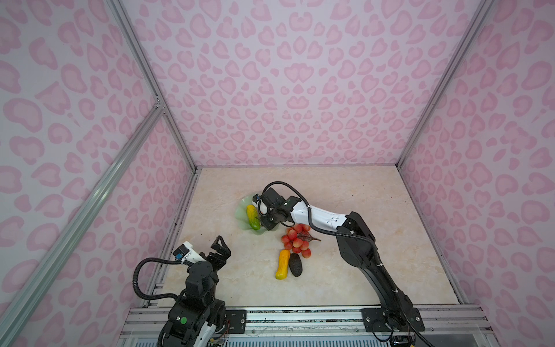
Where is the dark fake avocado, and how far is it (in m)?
(294, 258), 0.868 m
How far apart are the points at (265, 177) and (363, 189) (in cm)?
52.3
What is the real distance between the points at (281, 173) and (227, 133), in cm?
35.3
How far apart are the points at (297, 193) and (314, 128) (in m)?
0.487
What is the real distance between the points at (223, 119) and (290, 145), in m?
0.362
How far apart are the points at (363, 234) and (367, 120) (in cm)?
67.2
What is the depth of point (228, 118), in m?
1.042
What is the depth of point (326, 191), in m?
1.123
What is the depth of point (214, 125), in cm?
106.7
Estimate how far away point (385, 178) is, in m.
1.193
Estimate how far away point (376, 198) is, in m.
1.096
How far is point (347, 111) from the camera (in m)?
1.022
